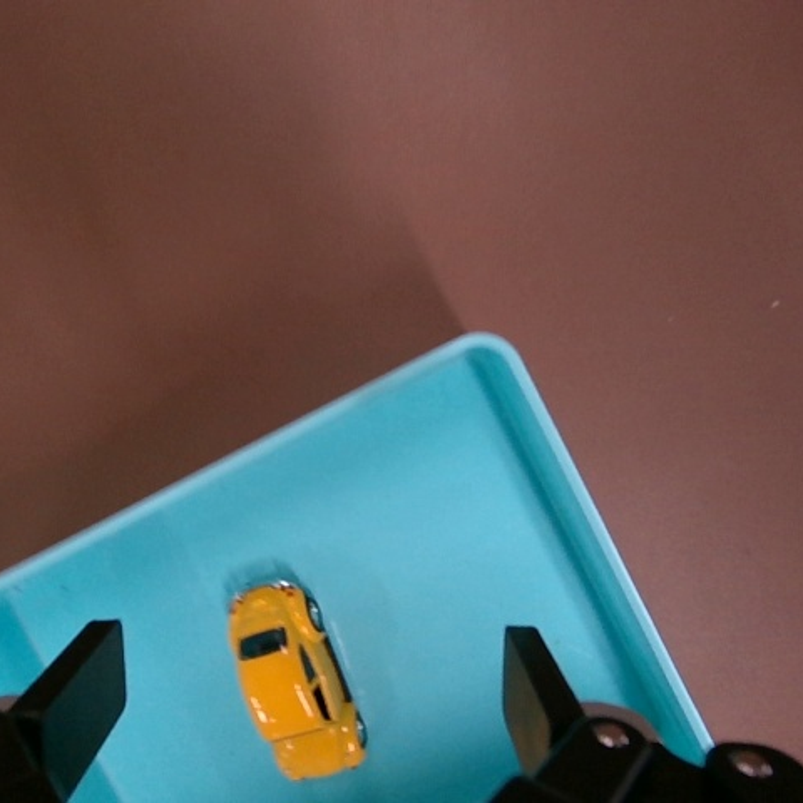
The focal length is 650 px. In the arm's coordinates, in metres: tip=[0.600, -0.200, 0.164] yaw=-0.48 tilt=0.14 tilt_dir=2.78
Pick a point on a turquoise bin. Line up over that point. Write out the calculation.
Turquoise bin: at (427, 502)
Going straight down, the gripper lands at: (383, 478)
Offset right in the image ≈ 0.022 m
Offset up in the image ≈ -0.011 m
Image right, in the arm's axes = (cos(yaw), sin(yaw)) = (cos(-0.48), sin(-0.48)) = (0.887, -0.462)
Image up, in the arm's axes = (-sin(yaw), cos(yaw)) = (0.462, 0.887)
Move = offset right * image right + offset up * image up = 0.022 * (0.887, -0.462) + (-0.011) * (0.462, 0.887) = (0.014, -0.020) m
New position = tip + move = (0.600, -0.200) + (0.014, -0.020) = (0.614, -0.220) m
Length of the move = sqrt(0.014^2 + (-0.020)^2) = 0.024 m
Lined up before the move (within 0.02 m)? 0.024 >= 0.02, so no
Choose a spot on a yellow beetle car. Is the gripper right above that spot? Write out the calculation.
Yellow beetle car: at (296, 693)
Going straight down, the gripper lands at: (383, 478)
Offset right in the image ≈ -0.038 m
Offset up in the image ≈ -0.096 m
Image right, in the arm's axes = (cos(yaw), sin(yaw)) = (cos(-0.48), sin(-0.48)) = (0.887, -0.462)
Image up, in the arm's axes = (-sin(yaw), cos(yaw)) = (0.462, 0.887)
Move = offset right * image right + offset up * image up = -0.038 * (0.887, -0.462) + (-0.096) * (0.462, 0.887) = (-0.078, -0.068) m
New position = tip + move = (0.600, -0.200) + (-0.078, -0.068) = (0.522, -0.268) m
Length of the move = sqrt((-0.078)^2 + (-0.068)^2) = 0.103 m
Lined up (within 0.02 m)? 0.103 >= 0.02, so no
